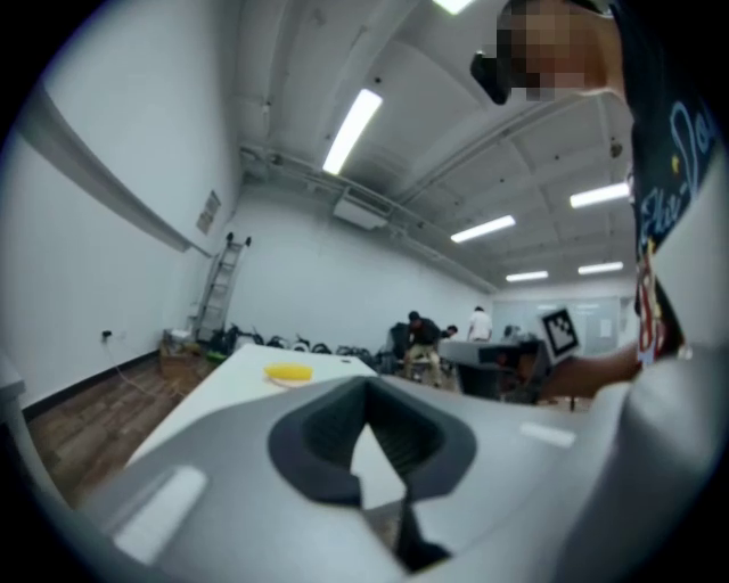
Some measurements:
how far apart the surface at <236, 327> and the spot seen at <287, 370>
Answer in cm. Digits only.
263

Judging from the image, how far is the surface at <291, 338> from the surface at <517, 251>? Answer in cm. Digits only.
672

The spot seen at <287, 370> or the surface at <517, 251>, farther from camera?
surface at <517, 251>

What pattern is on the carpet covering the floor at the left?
It's not carpet; the floor looks like brown wood.

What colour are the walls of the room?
The walls are white.

Q: distance between the surface at <338, 372> and the surface at <425, 302>? Answer in cm. Digits only.
419

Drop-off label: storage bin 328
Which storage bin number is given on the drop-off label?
The label gives storage bin 328.

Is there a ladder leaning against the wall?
Yes, there is.

